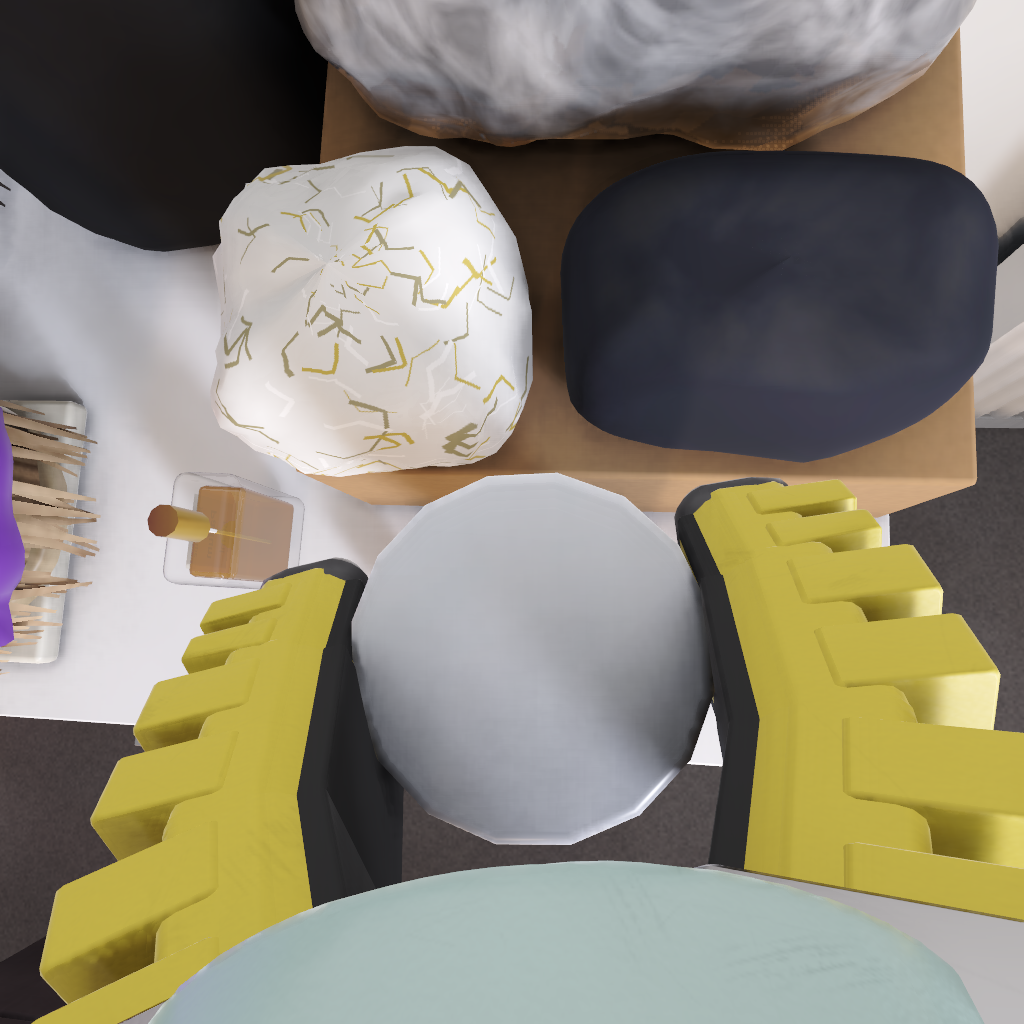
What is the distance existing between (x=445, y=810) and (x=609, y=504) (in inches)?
1.87

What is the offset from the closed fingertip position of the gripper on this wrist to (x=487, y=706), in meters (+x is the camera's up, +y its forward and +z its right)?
(-0.007, -0.016, -0.007)

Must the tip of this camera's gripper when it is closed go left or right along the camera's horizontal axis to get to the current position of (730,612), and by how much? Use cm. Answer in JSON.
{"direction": "right", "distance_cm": 2.3}

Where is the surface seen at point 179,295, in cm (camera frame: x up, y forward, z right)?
(13.0, 43.9, -19.9)

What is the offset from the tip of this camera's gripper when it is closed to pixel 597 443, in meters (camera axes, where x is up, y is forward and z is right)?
(0.048, 0.177, 0.031)

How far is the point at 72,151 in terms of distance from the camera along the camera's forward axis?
0.344 metres

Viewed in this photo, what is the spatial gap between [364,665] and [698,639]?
46 mm

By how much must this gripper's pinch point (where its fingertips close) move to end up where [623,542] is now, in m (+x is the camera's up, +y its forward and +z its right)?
(0.016, -0.015, 0.012)

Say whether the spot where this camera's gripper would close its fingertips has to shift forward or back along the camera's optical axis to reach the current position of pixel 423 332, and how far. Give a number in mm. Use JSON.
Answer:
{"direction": "forward", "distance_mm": 118}

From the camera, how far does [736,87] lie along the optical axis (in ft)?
0.813

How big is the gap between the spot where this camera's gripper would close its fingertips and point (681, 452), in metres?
0.188

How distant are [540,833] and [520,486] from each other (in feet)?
0.154

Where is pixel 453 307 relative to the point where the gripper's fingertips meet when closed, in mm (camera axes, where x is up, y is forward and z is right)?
(86, 121, -23)

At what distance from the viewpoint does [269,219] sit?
0.234 m

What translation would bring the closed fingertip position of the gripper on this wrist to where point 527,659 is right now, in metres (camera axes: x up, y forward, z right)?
(0.000, -0.016, -0.002)

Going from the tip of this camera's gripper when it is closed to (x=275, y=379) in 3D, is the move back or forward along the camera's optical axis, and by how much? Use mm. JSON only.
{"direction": "forward", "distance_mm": 112}

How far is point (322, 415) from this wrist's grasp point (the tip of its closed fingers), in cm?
14.2

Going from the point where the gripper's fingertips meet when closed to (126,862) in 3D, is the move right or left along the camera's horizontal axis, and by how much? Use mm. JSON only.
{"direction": "left", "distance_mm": 42}

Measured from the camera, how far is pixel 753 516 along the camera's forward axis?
0.336ft

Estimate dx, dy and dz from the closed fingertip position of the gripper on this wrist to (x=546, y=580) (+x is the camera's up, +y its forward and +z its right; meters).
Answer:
(0.011, -0.015, 0.001)
